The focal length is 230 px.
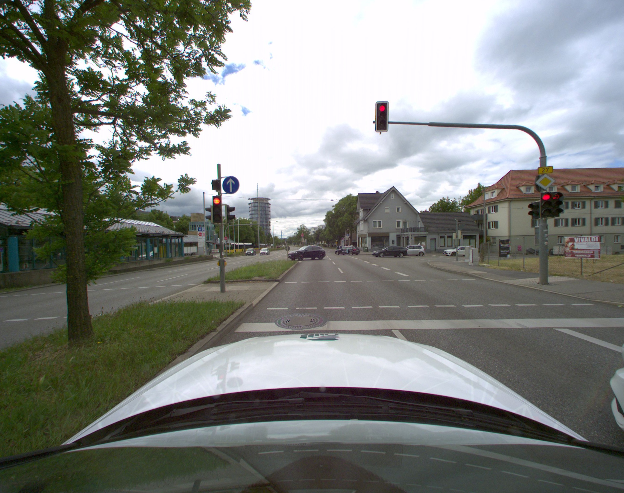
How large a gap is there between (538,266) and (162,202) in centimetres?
1626

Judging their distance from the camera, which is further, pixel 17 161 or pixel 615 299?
pixel 615 299

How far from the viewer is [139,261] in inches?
811

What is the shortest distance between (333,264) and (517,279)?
1161cm

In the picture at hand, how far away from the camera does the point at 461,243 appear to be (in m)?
39.6

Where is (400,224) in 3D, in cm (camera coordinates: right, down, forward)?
(1577, -386, 4378)

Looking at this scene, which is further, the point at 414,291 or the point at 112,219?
the point at 414,291

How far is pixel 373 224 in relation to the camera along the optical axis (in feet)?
143

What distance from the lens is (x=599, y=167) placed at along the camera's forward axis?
43905mm

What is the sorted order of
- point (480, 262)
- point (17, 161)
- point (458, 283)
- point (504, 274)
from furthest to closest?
point (480, 262), point (504, 274), point (458, 283), point (17, 161)

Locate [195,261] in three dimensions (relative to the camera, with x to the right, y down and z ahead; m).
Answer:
(-15.06, 1.99, 29.07)

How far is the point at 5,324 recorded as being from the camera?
5240 millimetres

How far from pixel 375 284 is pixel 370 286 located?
0.52m

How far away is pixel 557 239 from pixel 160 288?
55986mm

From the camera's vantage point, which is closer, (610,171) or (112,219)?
(112,219)

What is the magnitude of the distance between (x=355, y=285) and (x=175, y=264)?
22.8m

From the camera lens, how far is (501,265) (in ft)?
45.0

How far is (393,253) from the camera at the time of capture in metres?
30.1

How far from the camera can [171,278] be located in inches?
508

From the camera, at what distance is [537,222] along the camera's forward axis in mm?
39472

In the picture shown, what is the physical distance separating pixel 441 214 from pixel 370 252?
1487 centimetres

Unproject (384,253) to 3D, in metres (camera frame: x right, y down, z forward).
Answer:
(8.74, 1.06, 29.99)

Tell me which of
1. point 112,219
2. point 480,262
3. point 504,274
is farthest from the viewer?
point 480,262
